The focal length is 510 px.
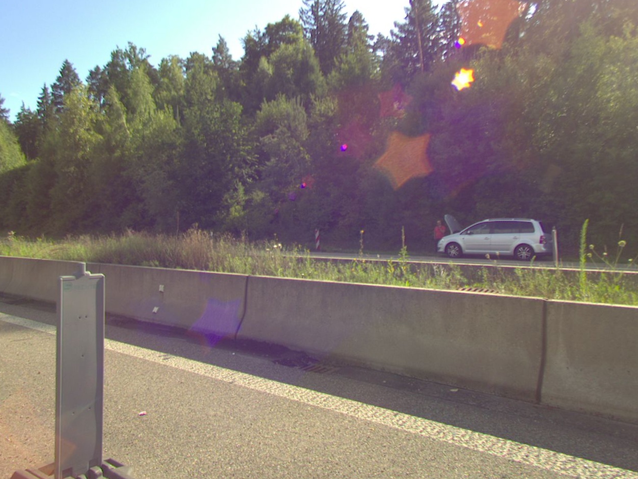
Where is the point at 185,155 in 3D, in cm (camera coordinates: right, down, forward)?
(-1029, -628, 3848)

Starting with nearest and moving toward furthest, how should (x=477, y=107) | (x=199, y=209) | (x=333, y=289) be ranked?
(x=333, y=289), (x=477, y=107), (x=199, y=209)

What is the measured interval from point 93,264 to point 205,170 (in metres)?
31.4

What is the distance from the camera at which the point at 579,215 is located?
24.3 meters

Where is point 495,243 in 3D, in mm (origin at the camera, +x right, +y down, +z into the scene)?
(6845, 136, 21258)

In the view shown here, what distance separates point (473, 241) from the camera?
2172 centimetres

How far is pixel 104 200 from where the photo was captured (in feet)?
144

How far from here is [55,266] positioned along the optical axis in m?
9.43

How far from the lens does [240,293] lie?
6698 millimetres

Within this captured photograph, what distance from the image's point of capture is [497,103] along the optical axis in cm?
2584

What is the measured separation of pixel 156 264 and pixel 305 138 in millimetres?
27610

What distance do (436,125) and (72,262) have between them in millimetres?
22183

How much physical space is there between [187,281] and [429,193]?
21.9 m

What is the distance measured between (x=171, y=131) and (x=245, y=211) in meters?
10.1

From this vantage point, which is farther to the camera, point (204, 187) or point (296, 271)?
point (204, 187)

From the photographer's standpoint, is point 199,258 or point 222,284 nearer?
point 222,284

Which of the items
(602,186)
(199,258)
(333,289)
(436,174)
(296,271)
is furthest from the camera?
(436,174)

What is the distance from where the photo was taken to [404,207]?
91.0ft

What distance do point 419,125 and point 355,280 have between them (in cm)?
2377

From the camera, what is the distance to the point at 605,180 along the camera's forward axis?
896 inches

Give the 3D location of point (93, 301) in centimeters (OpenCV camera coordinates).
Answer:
(-391, 104, 851)

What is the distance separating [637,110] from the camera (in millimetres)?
21477

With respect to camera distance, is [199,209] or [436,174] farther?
[199,209]
